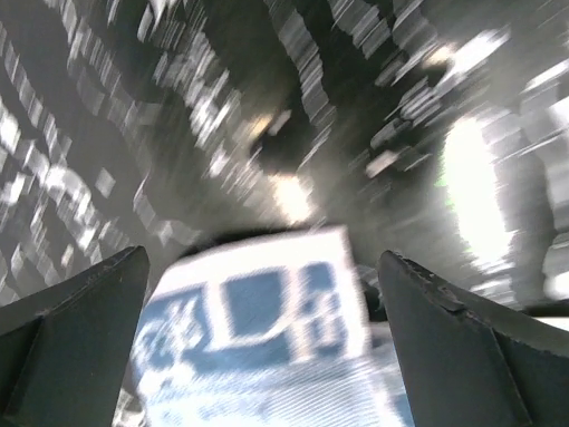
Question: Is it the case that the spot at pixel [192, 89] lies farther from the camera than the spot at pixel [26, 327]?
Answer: yes

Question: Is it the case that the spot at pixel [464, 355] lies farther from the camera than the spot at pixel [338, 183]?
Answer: no

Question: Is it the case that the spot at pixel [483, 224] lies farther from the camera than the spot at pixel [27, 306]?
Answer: yes

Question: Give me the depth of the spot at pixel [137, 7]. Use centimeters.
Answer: 18.8 centimeters

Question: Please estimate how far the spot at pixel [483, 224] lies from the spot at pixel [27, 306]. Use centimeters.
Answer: 17.6 centimeters

